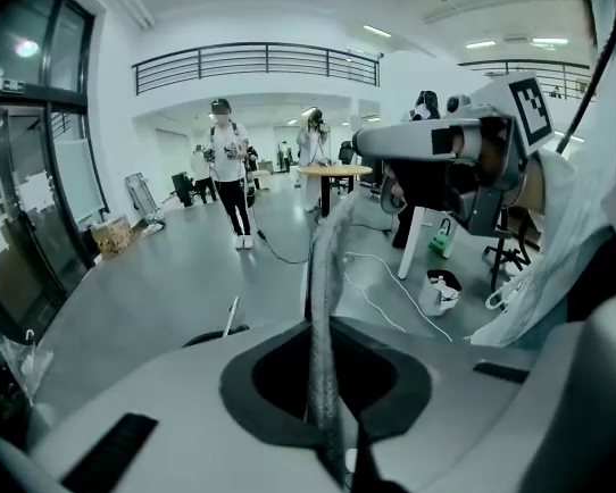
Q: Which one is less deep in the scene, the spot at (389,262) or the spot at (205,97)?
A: The spot at (389,262), I think.
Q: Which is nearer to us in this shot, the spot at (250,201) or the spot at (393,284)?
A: I'd say the spot at (393,284).
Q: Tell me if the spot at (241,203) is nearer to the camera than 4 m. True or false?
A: True.
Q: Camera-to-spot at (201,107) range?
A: Looks like 3.11 m.
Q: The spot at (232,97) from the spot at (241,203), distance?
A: ~3.22 m
